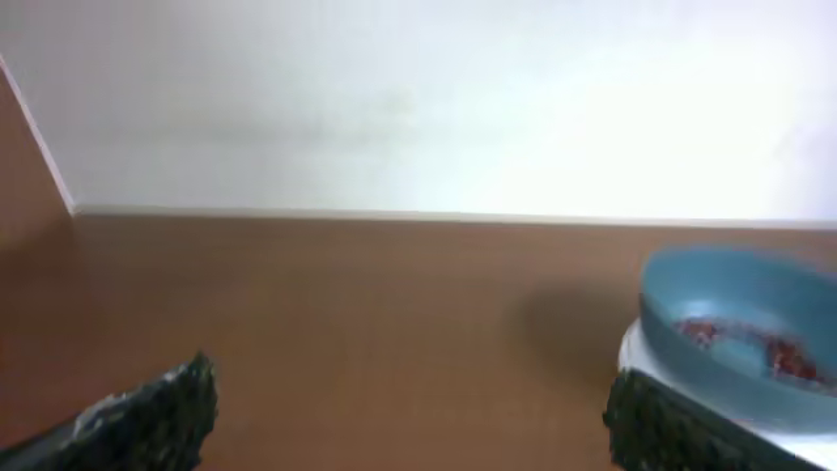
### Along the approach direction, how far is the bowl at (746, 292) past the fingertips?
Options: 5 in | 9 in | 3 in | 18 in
9 in

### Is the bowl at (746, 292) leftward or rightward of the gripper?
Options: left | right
right

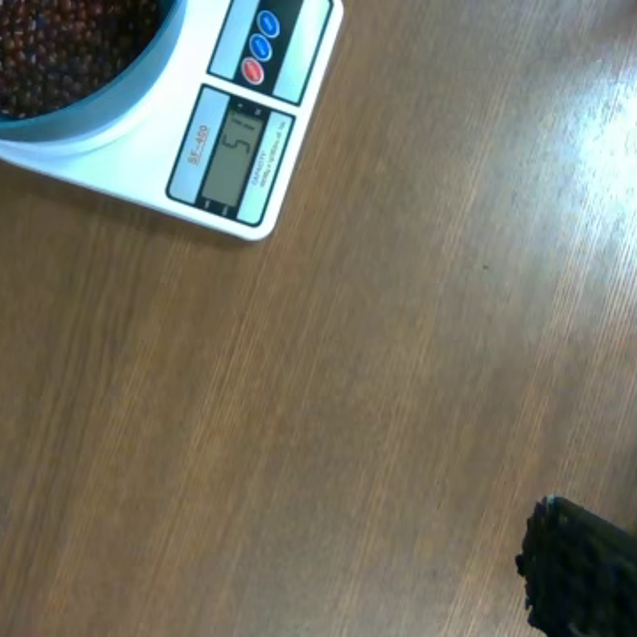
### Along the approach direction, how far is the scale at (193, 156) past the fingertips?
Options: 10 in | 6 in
10 in

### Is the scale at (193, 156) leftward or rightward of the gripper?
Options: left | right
left

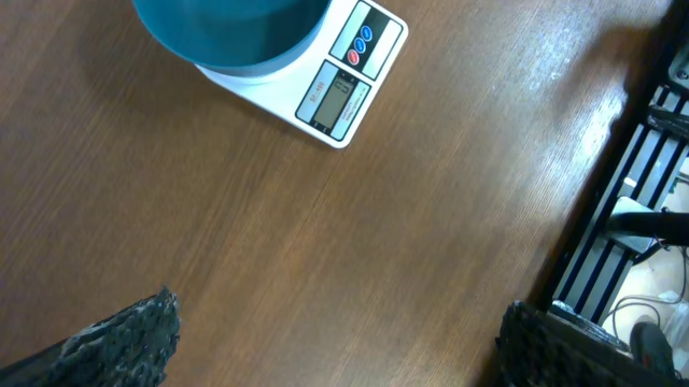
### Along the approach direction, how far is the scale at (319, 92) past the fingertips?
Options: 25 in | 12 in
12 in

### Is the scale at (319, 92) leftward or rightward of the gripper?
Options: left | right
left

